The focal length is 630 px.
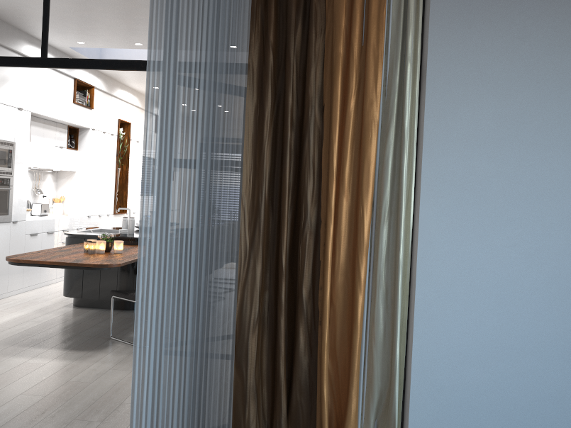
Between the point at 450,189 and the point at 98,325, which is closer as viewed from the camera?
the point at 450,189

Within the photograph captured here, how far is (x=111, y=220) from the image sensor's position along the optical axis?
1136 cm

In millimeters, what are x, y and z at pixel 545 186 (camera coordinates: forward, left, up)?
(3010, -1240, 134)

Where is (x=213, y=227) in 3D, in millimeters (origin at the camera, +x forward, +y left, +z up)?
(3122, 360, -65)

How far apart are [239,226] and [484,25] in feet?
5.01

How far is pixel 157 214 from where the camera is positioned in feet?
10.3

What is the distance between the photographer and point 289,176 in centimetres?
296

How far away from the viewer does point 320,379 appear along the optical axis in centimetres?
295

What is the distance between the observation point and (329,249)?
2.95m

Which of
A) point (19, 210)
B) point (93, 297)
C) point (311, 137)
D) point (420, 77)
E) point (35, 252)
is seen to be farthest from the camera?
point (19, 210)

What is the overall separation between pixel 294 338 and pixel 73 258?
10.7 ft

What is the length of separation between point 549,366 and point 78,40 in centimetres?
295

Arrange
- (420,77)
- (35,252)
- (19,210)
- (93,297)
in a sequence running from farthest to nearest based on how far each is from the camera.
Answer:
(19,210) > (93,297) > (35,252) > (420,77)

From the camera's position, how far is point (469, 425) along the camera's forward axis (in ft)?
10.1

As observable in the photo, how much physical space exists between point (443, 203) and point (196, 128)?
1.26m

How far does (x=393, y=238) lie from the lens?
300 cm

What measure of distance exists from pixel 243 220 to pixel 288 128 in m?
0.48

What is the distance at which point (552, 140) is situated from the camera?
9.84 ft

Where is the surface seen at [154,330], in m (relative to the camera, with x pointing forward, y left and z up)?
(3.15, 0.65, -0.58)

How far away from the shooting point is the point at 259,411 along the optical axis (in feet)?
9.72

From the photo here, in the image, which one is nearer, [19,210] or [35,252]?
[35,252]

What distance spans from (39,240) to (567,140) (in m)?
7.42
